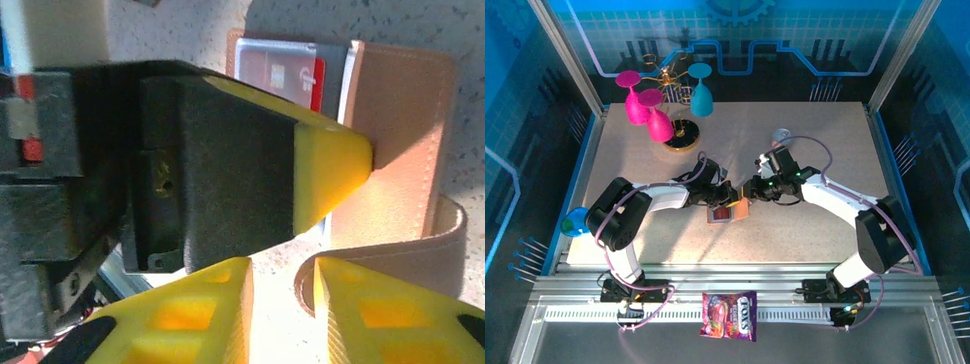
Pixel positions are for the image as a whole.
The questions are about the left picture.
the card holder at 404,125 left/right of gripper:
right
